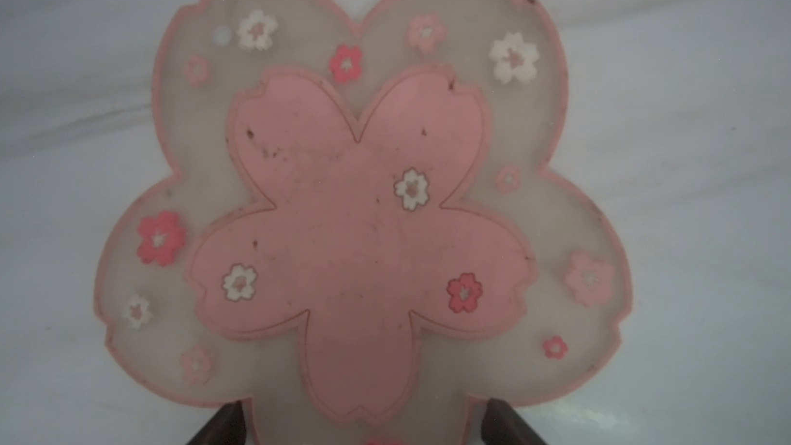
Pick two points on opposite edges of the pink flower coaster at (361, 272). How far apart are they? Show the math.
Physical size ≈ 14.4 cm
Edges: (99, 315), (556, 175)
Apparent size = √((556 − 99)² + (315 − 175)²) = 478 px
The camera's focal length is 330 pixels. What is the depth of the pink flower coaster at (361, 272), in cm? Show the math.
Distance = focal length × physical size / apparent size = 330 × 14.4 / 478 = 9.9 cm
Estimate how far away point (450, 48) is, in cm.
9.6
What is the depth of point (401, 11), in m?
0.10
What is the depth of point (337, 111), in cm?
9.6
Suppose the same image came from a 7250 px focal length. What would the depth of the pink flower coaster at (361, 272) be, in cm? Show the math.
Distance = focal length × physical size / apparent size = 7250 × 14.4 / 478 = 218.4 cm
